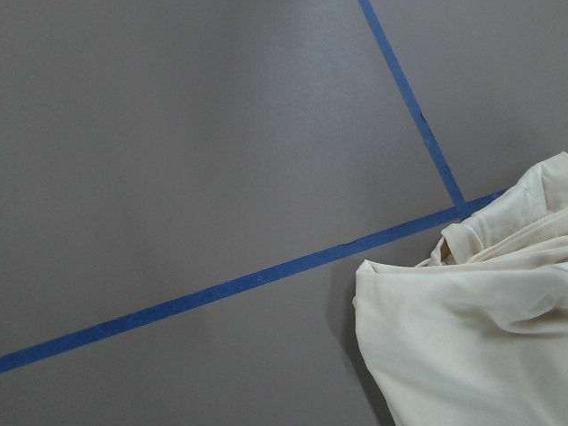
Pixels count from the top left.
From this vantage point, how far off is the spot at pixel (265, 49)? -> 34.5 centimeters
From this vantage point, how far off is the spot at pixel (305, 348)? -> 28.7 centimeters
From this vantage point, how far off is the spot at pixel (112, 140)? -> 31.2 centimeters
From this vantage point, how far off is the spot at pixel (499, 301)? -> 28.8 centimeters
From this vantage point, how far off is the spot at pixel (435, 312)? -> 28.9 centimeters
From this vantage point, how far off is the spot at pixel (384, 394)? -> 28.0 centimeters
